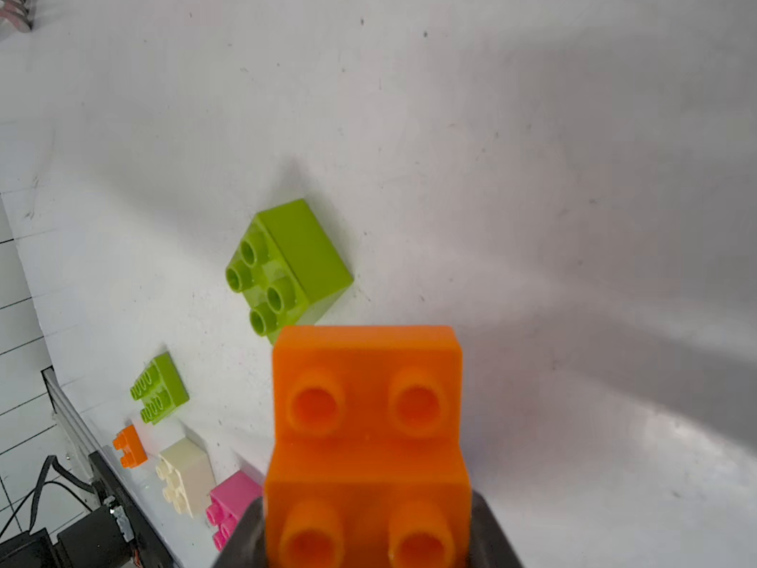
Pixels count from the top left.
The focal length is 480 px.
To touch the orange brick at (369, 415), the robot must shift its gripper zero millimetres to the left, twenty-six millimetres up and one millimetre forward.
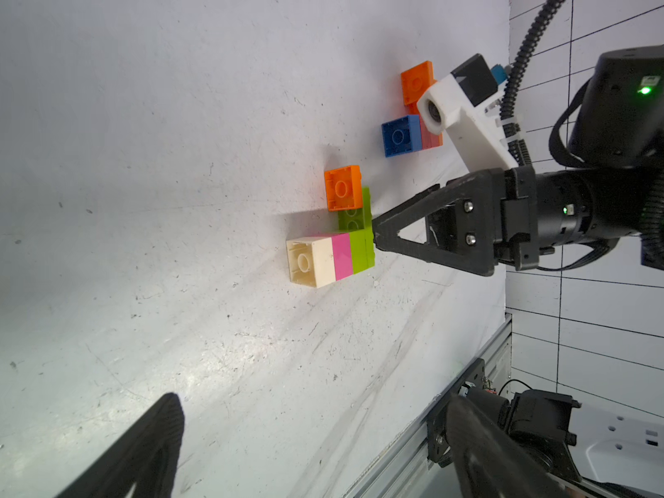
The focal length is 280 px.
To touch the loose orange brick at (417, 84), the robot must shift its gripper one hundred seven millimetres to the right, one hundred one millimetres up and two hundred eighty millimetres forward.
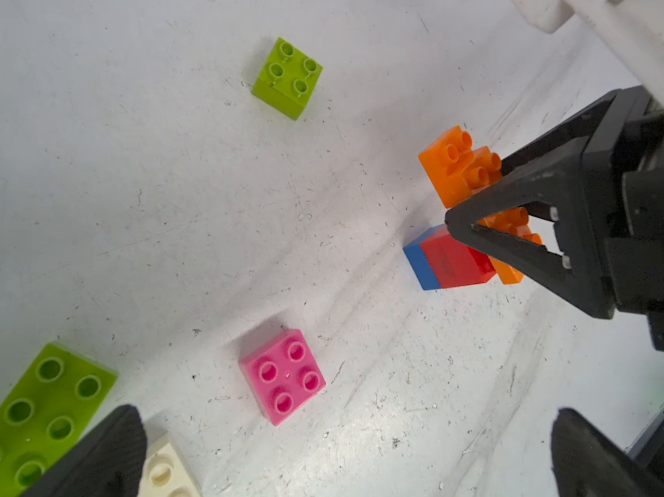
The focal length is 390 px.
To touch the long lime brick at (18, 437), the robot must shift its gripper one hundred twenty-nine millimetres to the left, fifty-five millimetres down and thirty-four millimetres forward.
